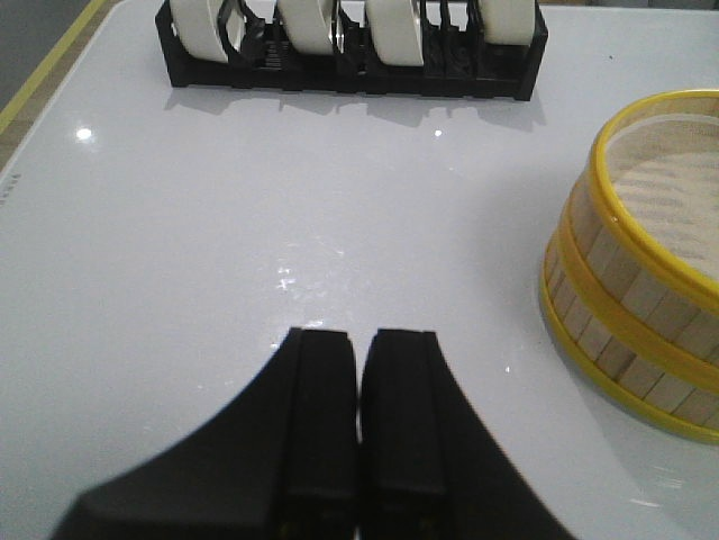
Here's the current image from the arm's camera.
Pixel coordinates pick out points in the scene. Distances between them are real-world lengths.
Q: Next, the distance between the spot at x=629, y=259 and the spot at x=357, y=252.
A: 21.5 cm
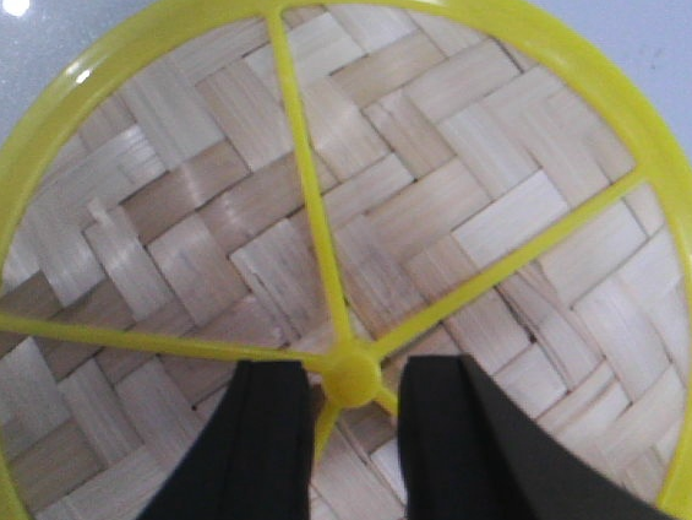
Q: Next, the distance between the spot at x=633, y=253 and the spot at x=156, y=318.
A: 12.7 cm
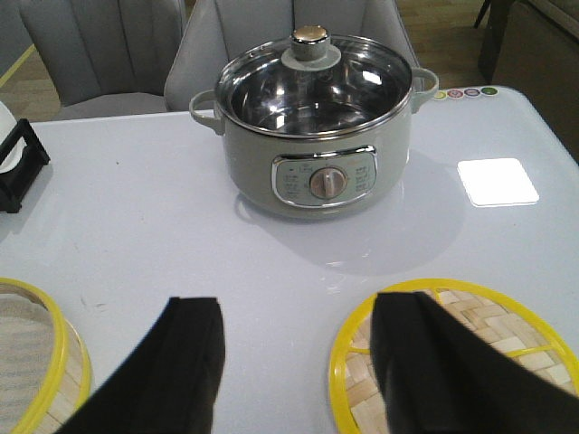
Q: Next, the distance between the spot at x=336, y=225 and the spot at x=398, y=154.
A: 11.5 cm
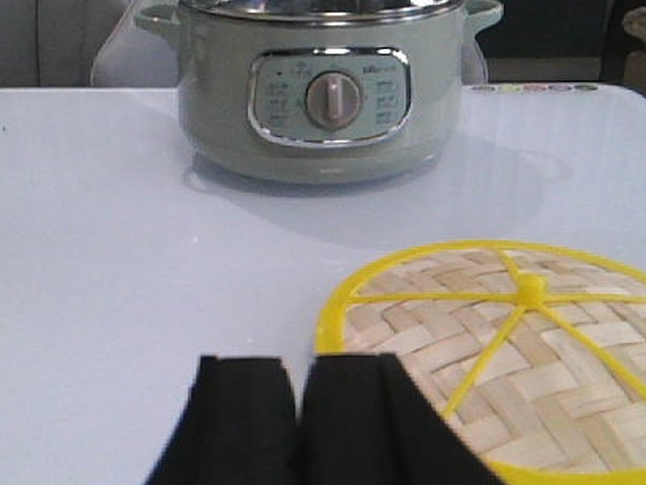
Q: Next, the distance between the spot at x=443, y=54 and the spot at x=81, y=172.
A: 31.5 cm
